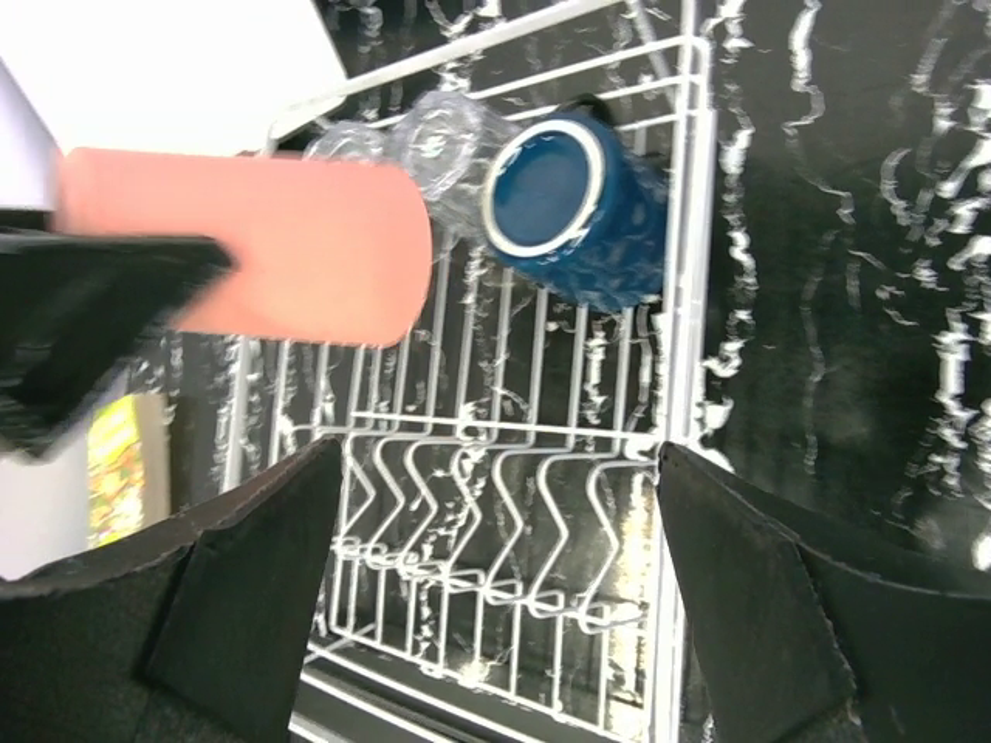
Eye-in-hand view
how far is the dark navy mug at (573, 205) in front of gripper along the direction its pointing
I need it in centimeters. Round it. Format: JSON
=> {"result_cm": 17}
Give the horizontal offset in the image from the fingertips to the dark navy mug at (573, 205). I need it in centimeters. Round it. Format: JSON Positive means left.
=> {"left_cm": -4}
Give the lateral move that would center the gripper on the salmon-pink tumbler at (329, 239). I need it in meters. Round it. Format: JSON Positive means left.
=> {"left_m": 0.07}
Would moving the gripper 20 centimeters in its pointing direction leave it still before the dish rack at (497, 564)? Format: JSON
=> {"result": false}
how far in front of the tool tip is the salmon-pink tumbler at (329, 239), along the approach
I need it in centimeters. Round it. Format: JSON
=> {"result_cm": 12}
